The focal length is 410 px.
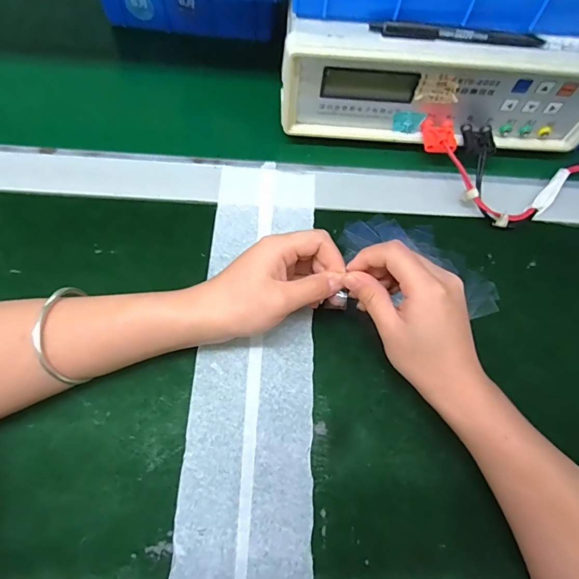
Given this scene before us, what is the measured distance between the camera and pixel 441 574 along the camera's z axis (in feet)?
0.881

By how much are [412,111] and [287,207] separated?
0.144m

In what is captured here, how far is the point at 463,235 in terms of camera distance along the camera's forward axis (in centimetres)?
37.4

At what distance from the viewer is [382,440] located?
0.985 ft

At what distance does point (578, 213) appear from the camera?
15.35 inches

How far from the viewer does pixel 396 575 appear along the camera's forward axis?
267 millimetres

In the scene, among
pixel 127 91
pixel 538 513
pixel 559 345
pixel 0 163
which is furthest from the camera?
pixel 127 91

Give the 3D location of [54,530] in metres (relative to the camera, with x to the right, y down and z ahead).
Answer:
(-0.153, 0.157, 0.265)

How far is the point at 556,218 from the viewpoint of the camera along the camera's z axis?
0.387 m

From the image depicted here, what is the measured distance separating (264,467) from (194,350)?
101mm

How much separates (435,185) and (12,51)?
0.505 meters

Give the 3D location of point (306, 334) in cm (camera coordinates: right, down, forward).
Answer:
(1.4, 3.6, 32.9)

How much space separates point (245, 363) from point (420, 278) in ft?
0.484

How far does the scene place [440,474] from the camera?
0.957 feet

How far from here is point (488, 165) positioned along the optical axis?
0.413 m

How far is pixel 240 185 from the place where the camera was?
1.244 ft

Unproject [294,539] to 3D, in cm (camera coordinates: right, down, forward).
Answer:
(0.3, 16.7, 27.2)

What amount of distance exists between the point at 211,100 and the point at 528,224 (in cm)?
38.8

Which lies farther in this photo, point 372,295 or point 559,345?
point 559,345

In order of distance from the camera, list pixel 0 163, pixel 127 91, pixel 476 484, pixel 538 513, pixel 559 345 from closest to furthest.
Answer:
pixel 538 513
pixel 476 484
pixel 559 345
pixel 0 163
pixel 127 91

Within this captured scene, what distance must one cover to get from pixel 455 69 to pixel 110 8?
1.164 feet

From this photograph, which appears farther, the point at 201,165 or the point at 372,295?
the point at 201,165

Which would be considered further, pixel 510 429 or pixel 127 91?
pixel 127 91
